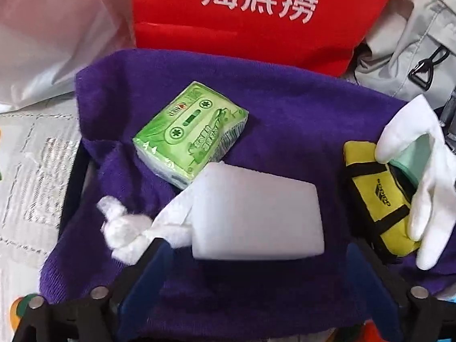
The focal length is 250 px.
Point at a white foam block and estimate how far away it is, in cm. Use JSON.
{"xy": [246, 213], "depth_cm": 13.0}
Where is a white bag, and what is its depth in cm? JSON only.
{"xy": [421, 40], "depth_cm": 21.0}
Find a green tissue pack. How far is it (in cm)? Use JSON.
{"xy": [194, 132], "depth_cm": 15.9}
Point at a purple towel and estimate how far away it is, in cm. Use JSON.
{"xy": [304, 115], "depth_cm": 23.2}
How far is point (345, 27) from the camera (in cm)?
19.2
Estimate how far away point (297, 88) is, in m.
0.223
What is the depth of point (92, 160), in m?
0.146
